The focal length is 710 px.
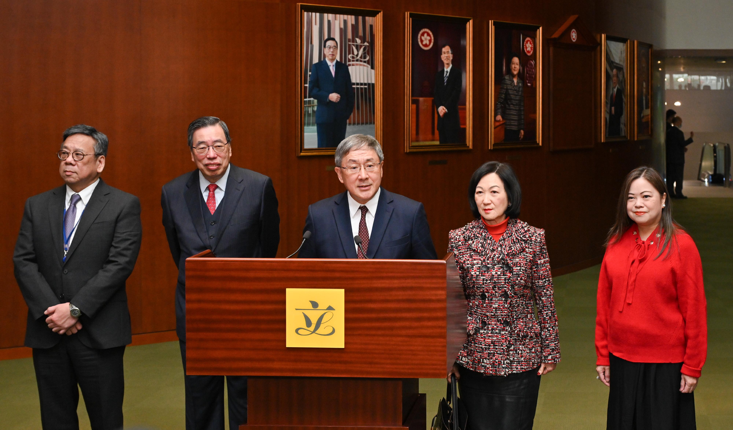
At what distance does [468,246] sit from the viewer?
2.78m

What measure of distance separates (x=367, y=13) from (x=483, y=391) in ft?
14.9

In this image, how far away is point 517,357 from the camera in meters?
2.71

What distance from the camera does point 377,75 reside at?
21.7ft

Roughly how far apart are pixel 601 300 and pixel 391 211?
997 millimetres

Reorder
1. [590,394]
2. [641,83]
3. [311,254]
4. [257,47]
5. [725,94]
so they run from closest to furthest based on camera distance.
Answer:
1. [311,254]
2. [590,394]
3. [257,47]
4. [641,83]
5. [725,94]

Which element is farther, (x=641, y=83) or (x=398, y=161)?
(x=641, y=83)

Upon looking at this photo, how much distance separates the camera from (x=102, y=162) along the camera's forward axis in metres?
3.31

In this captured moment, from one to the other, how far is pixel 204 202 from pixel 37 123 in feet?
9.41

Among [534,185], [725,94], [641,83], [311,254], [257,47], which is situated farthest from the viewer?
[725,94]

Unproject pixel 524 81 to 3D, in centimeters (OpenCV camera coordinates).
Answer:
(180, -152, 809)

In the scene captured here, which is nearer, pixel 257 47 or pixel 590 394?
pixel 590 394

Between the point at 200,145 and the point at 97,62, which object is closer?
the point at 200,145

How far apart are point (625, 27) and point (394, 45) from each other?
16.3 feet

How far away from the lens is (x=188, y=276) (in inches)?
77.3

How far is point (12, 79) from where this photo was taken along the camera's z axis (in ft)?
17.5

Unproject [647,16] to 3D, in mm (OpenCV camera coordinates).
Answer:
(4474, -3154, 11297)

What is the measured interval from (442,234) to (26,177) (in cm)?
393

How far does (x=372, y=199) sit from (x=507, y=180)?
537 millimetres

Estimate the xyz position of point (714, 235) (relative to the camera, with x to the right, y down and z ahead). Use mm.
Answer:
(5801, 339, 11828)

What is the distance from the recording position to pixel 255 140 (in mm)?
6090

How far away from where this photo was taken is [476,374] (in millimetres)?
2791

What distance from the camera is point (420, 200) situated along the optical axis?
7.01 metres
